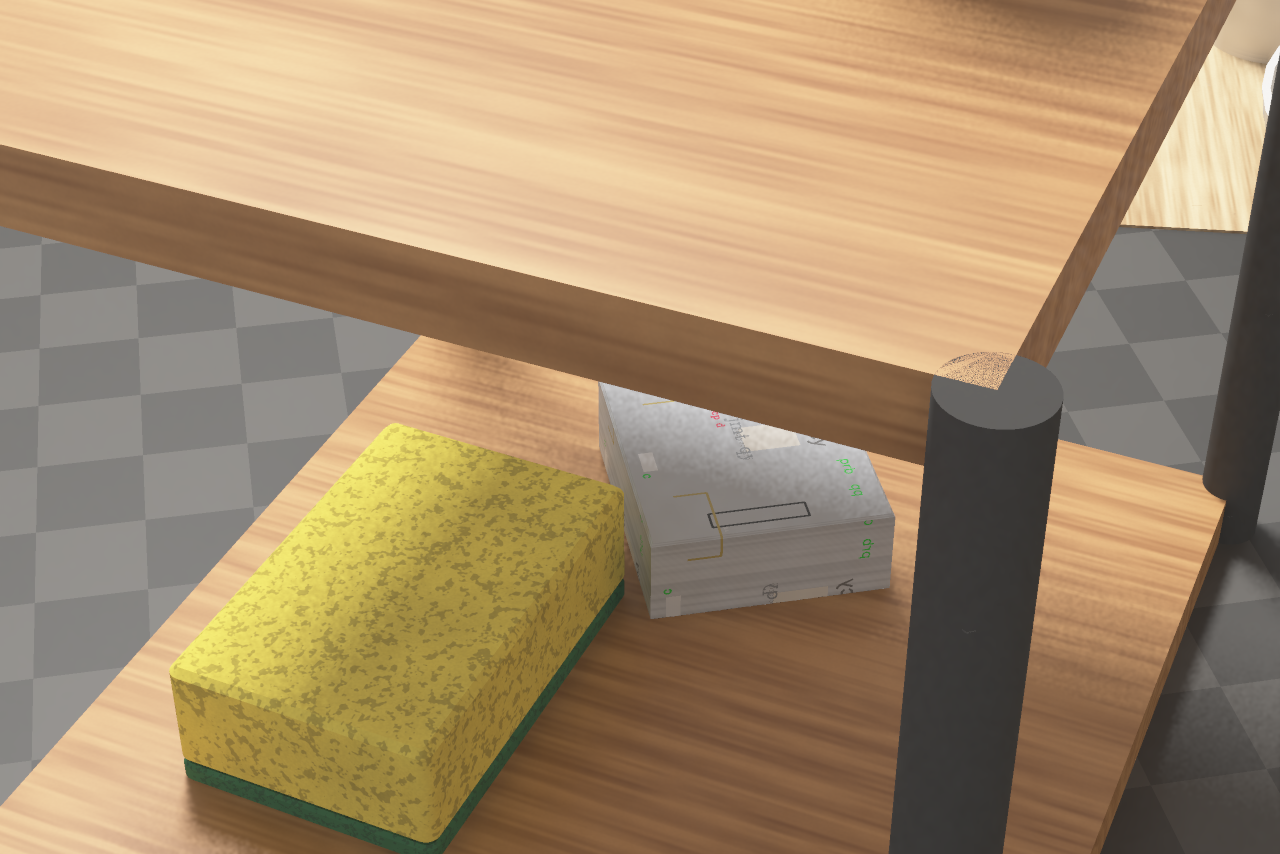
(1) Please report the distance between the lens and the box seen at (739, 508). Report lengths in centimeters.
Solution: Depth: 65.7 cm.
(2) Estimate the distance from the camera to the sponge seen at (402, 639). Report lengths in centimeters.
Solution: I'd say 59.8 cm.
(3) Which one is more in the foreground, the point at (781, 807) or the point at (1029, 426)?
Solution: Should be the point at (1029, 426).
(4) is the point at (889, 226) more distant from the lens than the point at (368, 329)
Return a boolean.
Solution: false
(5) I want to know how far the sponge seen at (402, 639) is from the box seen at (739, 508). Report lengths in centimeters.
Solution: I'd say 11.0 cm.
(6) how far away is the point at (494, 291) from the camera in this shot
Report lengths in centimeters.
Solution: The depth is 35.5 cm.
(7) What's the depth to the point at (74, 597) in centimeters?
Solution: The depth is 69.3 cm.
